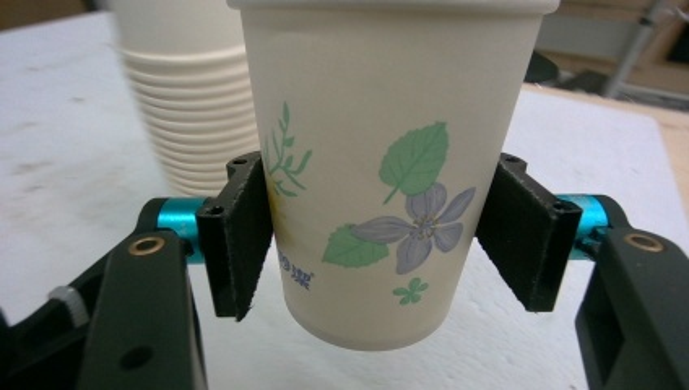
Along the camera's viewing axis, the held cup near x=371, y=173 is 70 mm out.
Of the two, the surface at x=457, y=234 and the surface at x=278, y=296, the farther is the surface at x=278, y=296.
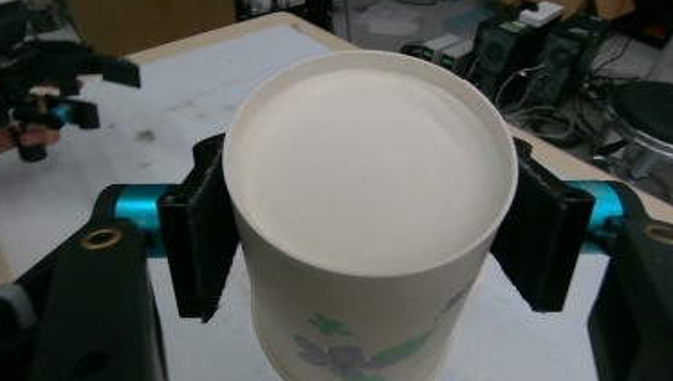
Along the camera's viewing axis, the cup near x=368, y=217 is 77 mm out.
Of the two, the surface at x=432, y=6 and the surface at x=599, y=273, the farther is the surface at x=432, y=6.
